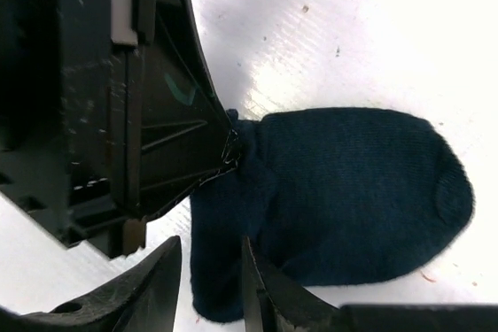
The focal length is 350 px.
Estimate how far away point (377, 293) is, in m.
0.172
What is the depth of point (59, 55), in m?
0.059
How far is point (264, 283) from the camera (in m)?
0.093
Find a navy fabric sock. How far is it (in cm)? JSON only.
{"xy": [349, 196], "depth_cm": 15.9}
